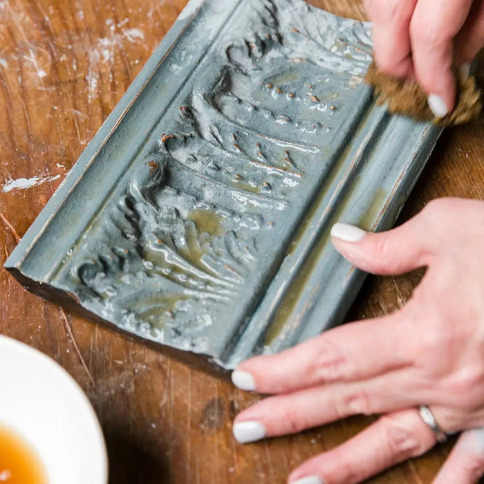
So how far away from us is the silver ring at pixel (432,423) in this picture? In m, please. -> Its depth is about 0.398 metres.
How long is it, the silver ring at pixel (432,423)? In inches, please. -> I'd put the silver ring at pixel (432,423) at 0.7 inches.
